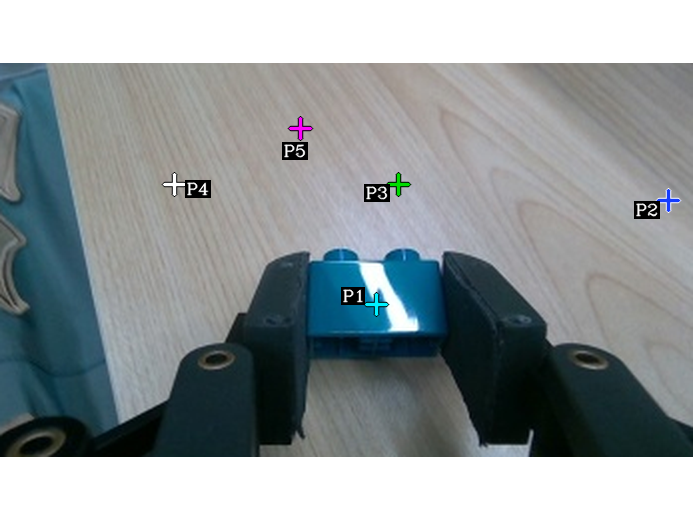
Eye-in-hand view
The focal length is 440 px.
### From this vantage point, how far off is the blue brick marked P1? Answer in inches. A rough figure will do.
3

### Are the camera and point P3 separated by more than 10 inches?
No.

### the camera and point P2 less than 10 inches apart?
Yes.

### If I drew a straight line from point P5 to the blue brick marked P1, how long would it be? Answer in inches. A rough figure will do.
4

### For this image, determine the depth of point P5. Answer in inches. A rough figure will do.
6

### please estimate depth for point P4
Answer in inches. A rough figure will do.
6

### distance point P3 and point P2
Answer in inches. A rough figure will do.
3

